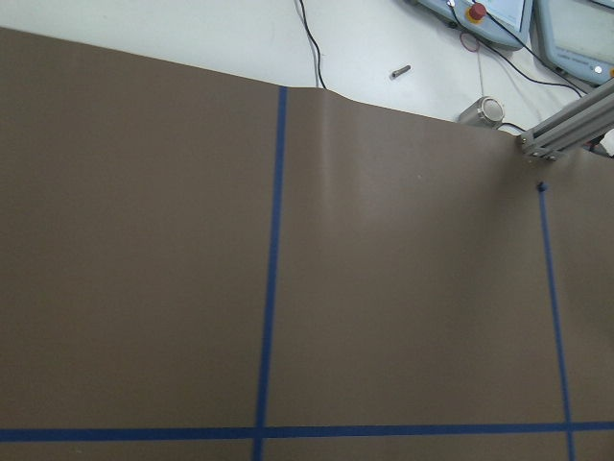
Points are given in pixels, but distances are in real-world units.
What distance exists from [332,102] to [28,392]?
45.1 cm

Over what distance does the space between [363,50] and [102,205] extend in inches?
20.09

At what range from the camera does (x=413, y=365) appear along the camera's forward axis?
51.2 centimetres

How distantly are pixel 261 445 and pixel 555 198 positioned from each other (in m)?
0.54

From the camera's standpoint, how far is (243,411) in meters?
0.44

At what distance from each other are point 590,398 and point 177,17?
77.5 centimetres

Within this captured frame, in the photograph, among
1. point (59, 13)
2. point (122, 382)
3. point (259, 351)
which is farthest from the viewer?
point (59, 13)

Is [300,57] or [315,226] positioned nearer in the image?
[315,226]

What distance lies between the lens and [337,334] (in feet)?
1.61

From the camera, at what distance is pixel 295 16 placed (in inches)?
28.55

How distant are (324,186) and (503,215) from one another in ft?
0.87

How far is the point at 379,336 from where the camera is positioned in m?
0.51

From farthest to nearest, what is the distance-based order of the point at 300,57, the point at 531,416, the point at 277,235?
the point at 300,57 > the point at 531,416 > the point at 277,235

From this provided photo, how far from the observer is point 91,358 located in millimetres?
408

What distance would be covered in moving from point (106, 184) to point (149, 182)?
4.2cm

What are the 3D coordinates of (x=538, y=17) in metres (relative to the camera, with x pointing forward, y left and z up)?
(0.907, -0.472, 0.439)

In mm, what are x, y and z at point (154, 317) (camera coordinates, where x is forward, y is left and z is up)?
(435, 149, -82)

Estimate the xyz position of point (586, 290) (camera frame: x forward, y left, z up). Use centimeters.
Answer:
(63.2, -39.6, -8.1)

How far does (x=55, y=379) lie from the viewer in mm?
394

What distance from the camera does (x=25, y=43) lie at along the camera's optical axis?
465 mm

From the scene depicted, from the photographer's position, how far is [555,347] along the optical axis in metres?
0.59

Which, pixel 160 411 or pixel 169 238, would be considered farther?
pixel 169 238
